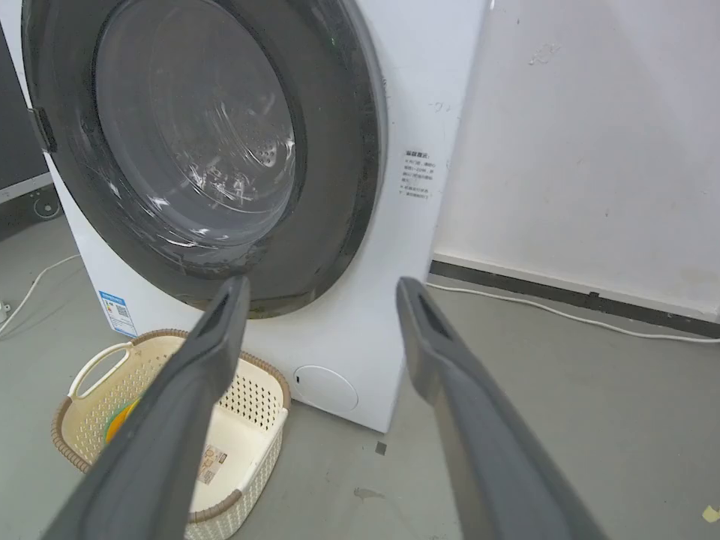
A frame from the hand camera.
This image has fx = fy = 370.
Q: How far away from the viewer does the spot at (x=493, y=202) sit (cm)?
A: Approximately 92.4 cm.
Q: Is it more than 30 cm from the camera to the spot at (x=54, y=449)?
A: Yes
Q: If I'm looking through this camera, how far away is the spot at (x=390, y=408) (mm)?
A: I'd estimate 585 mm.
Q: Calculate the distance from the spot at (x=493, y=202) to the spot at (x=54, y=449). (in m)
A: Roughly 1.024 m.
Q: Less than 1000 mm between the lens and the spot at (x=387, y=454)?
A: Yes
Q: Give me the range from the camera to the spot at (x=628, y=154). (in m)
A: Maybe 0.793 m.
